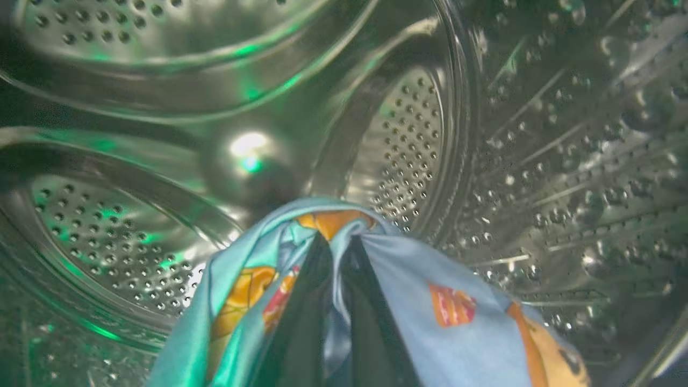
The depth of the spot at 429,201 is 30.5 cm.
